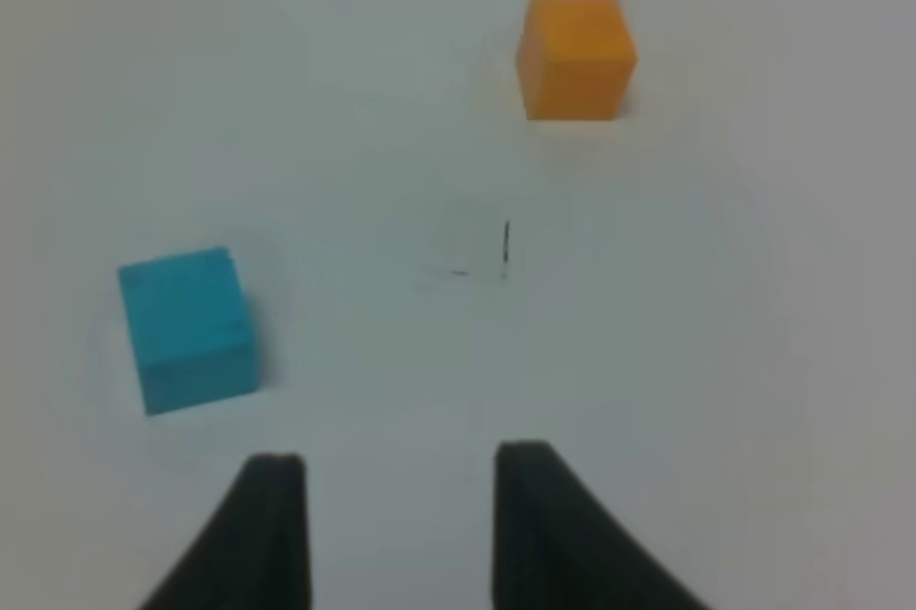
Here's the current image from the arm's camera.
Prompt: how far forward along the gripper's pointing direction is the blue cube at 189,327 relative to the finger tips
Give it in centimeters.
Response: 22.4

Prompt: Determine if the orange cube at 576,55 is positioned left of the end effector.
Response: No.

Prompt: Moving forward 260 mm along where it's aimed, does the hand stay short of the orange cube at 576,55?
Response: Yes.

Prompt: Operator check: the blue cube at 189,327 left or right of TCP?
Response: left

